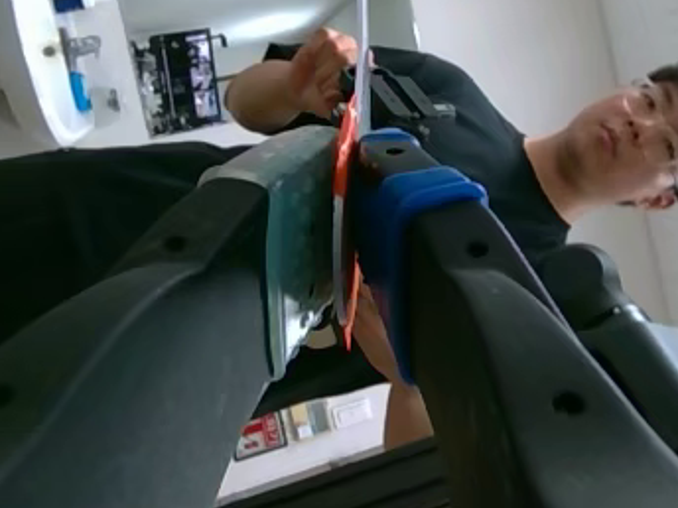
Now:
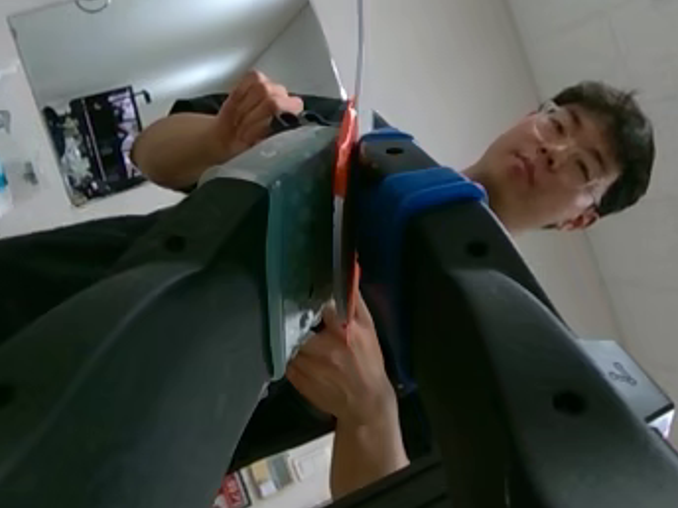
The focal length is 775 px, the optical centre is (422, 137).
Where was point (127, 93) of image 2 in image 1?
[204, 35]
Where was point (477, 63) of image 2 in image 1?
[559, 42]
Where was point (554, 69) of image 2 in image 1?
[637, 57]
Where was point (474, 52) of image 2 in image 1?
[557, 29]
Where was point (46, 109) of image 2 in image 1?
[131, 41]
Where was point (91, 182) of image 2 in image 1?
[163, 116]
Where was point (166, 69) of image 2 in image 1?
[251, 14]
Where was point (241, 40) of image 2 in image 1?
out of view
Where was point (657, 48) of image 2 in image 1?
out of view
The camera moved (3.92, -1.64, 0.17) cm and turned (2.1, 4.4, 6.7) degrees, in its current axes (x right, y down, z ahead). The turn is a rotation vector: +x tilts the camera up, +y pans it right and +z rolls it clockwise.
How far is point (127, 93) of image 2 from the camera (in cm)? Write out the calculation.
Same point in image 1: (204, 35)
Lens distortion: small
With the camera's turn undone = (204, 35) rotated by (-2.1, -4.4, -6.7) degrees = (130, 92)
Parallax in x = 130 - 127 = 3 px, too small to triangulate
Estimated depth ≈ 254.0 cm
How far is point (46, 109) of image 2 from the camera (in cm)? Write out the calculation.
Same point in image 1: (131, 41)
Lens distortion: small
With the camera's turn undone = (131, 41) rotated by (-2.1, -4.4, -6.7) degrees = (54, 106)
Parallax in x = 54 - 46 = 8 px, too small to triangulate
Estimated depth ≈ 240.2 cm
